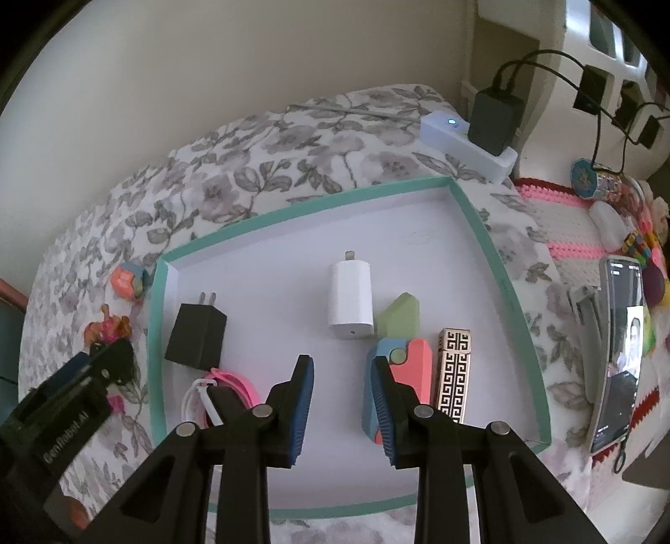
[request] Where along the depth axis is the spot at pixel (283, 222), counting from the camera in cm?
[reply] 21.6 centimetres.
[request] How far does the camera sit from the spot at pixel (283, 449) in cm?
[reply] 6.4 centimetres.
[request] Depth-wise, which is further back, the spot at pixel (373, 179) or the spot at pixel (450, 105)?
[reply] The spot at pixel (450, 105).
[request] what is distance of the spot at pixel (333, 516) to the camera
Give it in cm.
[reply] 11.9 centimetres.
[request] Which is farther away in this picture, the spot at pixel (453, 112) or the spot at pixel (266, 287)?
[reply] The spot at pixel (453, 112).
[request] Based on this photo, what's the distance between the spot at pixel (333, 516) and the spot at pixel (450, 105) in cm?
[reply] 50.0 centimetres.
